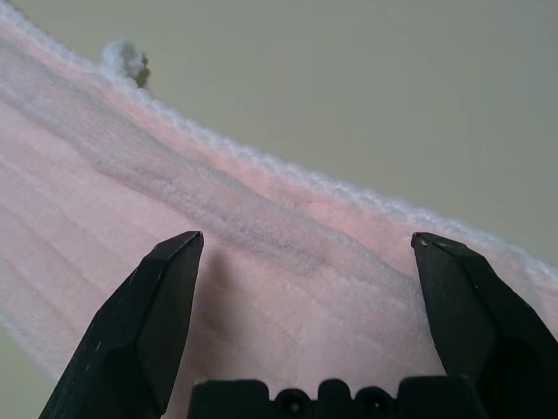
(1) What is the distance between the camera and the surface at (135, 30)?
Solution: Roughly 22.5 cm from the viewpoint.
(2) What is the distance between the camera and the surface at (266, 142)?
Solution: Roughly 17.8 cm from the viewpoint.
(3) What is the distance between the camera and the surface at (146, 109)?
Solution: Roughly 18.1 cm from the viewpoint.
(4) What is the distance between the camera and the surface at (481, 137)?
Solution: Roughly 17.7 cm from the viewpoint.
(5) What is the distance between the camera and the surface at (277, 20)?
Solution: Roughly 22.5 cm from the viewpoint.
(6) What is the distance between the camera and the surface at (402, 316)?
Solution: Roughly 12.5 cm from the viewpoint.
